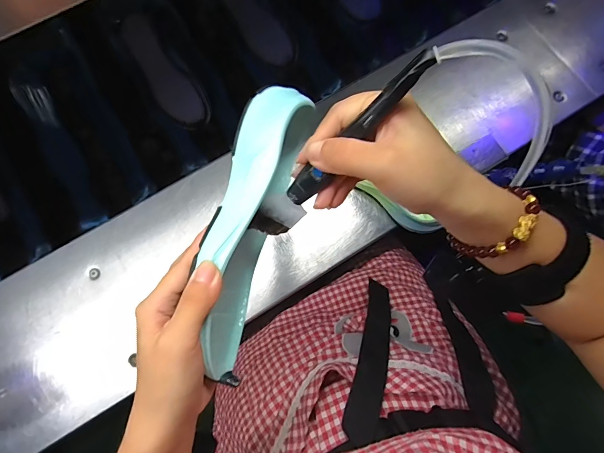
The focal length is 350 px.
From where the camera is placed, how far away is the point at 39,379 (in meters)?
0.46

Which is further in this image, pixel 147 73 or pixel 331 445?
pixel 147 73

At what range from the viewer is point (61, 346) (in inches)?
18.50

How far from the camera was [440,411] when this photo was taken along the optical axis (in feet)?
1.17

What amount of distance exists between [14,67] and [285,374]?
0.68m

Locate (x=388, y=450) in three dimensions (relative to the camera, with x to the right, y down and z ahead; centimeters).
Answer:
(6.4, 16.8, 26.9)

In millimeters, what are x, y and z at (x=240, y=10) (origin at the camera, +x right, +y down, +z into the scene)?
(-112, -387, 626)

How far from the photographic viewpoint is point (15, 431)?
44.2 centimetres

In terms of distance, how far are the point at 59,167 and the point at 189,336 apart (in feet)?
1.72

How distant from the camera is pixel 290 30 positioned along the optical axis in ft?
2.07

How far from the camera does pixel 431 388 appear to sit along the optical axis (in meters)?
0.36

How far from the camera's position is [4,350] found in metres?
0.46

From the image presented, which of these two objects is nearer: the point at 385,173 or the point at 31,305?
the point at 385,173

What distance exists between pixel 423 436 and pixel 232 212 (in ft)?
0.72

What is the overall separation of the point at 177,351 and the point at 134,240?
35.8 centimetres

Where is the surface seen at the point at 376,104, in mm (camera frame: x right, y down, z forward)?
(42, -70, 204)

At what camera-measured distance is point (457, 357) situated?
41.8cm

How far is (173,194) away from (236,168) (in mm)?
300

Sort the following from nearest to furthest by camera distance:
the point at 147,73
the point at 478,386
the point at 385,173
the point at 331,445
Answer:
1. the point at 385,173
2. the point at 331,445
3. the point at 478,386
4. the point at 147,73

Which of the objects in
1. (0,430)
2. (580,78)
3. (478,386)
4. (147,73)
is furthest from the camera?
(580,78)

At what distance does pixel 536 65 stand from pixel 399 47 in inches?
9.78

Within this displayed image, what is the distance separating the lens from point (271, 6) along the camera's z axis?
63.3cm
